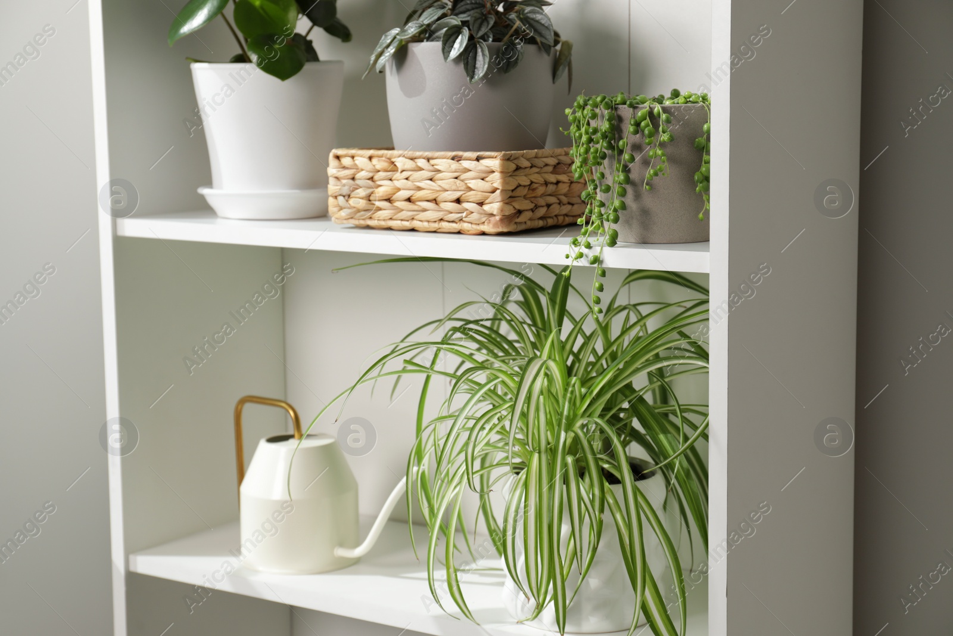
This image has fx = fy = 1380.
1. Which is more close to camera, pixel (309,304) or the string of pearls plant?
the string of pearls plant
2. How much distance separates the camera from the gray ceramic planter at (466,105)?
approx. 1.55 m
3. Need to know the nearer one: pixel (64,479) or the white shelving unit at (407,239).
the white shelving unit at (407,239)
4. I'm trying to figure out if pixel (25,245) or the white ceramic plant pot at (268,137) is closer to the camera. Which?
the white ceramic plant pot at (268,137)
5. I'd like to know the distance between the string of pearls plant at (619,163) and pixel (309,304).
approx. 0.69 m
